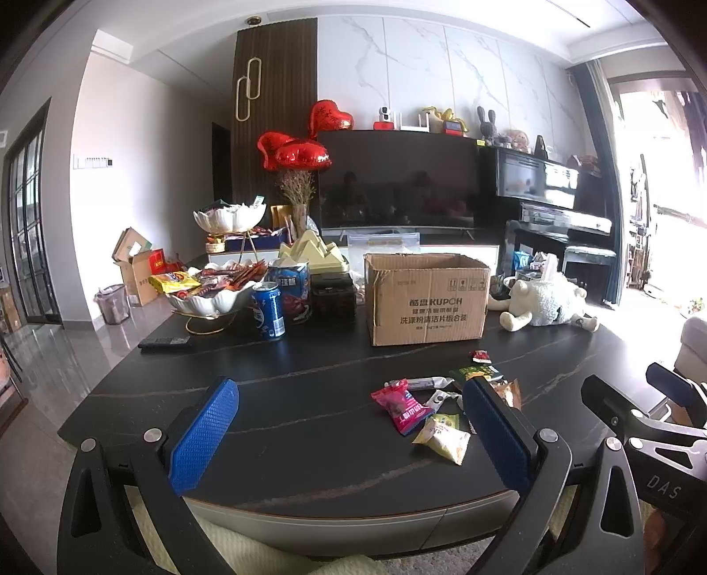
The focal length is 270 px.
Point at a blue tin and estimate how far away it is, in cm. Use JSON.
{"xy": [292, 288], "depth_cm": 58.7}
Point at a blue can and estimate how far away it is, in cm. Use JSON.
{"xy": [268, 311], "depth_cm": 52.5}
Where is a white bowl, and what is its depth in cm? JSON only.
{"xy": [208, 301], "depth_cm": 50.1}
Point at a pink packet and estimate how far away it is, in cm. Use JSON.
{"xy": [403, 409], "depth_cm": 33.5}
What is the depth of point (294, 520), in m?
0.209
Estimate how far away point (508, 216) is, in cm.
153.4
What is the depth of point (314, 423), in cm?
34.4
